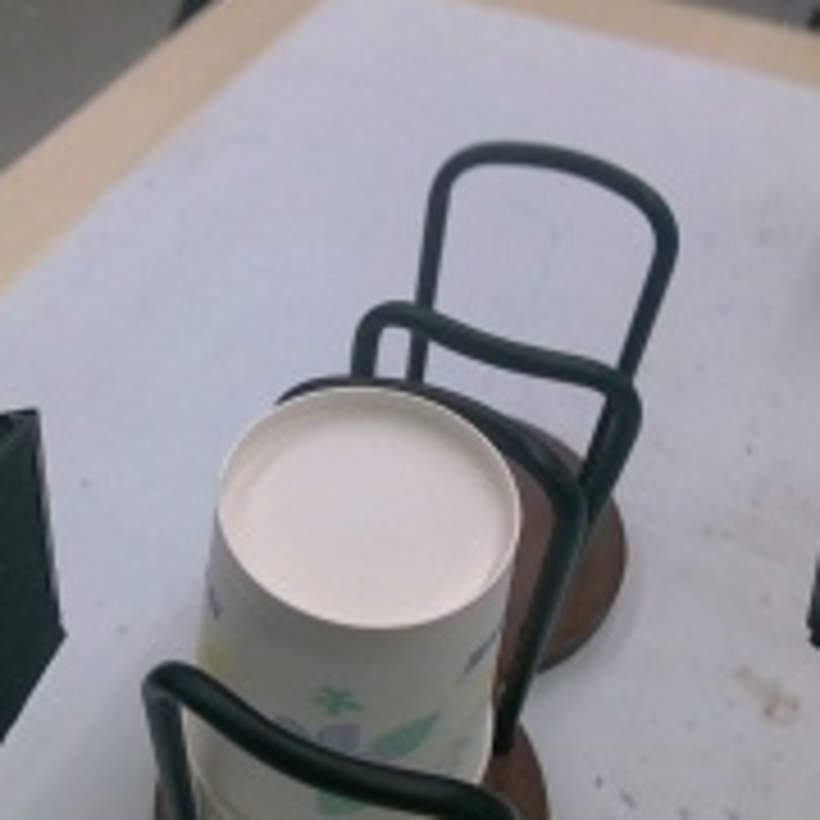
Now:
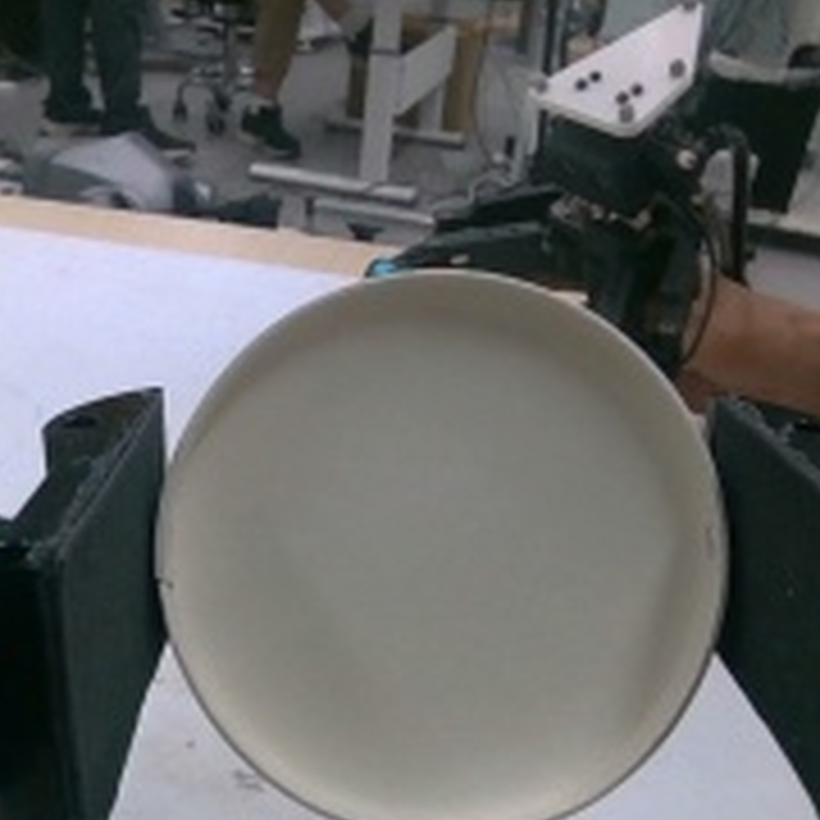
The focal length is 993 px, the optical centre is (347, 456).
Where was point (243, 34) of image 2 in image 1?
out of view
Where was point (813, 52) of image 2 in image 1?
out of view
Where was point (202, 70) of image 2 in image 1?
out of view
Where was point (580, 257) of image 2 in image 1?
out of view
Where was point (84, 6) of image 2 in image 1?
out of view
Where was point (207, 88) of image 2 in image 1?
out of view
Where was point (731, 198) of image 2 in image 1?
out of view
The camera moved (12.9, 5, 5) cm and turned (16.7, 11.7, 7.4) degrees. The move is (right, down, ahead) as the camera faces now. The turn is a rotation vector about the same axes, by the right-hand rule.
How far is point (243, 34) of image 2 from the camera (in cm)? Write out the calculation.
Same point in image 1: out of view, so can't triangulate
Depth by eye ≈ 343.1 cm
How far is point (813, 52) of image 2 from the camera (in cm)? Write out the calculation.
Same point in image 1: out of view, so can't triangulate
Depth by eye ≈ 285.1 cm
